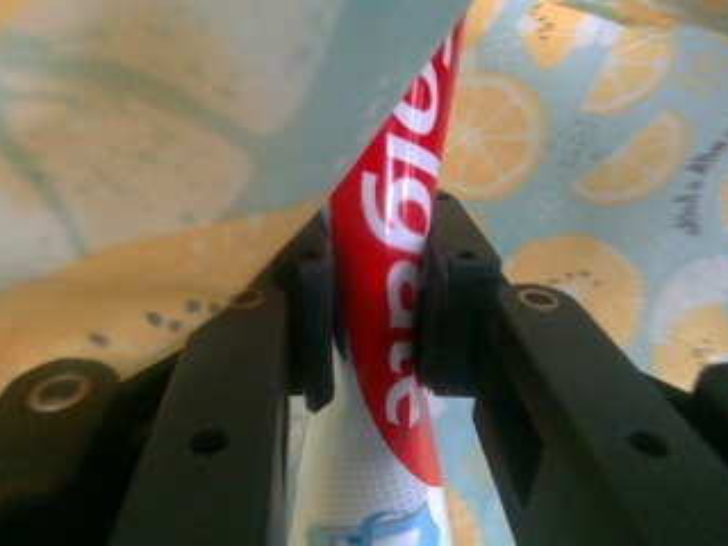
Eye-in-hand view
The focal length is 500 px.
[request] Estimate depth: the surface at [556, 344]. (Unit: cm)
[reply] approx. 7.1 cm
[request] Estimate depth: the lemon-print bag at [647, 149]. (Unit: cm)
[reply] approx. 18.6 cm
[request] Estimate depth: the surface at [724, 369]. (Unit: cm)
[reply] approx. 6.9 cm
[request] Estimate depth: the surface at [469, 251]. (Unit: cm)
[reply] approx. 8.7 cm
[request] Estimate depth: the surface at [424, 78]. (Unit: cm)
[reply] approx. 9.0 cm
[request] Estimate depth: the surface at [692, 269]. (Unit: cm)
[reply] approx. 17.1 cm
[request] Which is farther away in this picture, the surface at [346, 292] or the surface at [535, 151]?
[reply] the surface at [535, 151]
